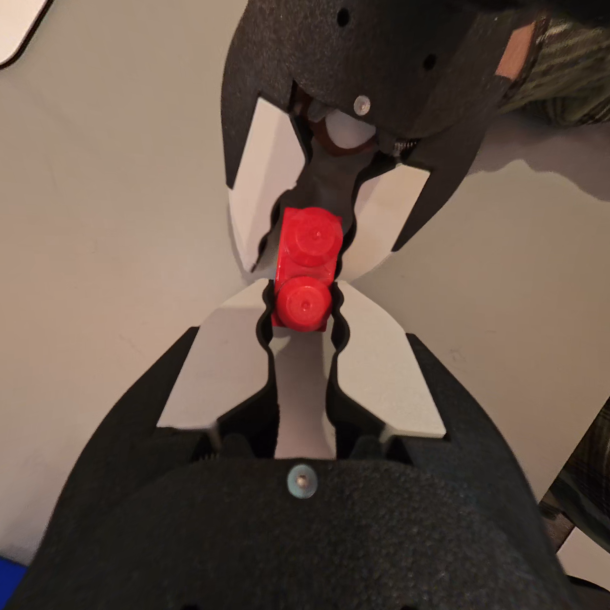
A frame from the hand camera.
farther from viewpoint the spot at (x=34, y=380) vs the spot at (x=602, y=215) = the spot at (x=602, y=215)
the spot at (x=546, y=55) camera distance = 0.122 m
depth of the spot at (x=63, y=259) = 0.172 m
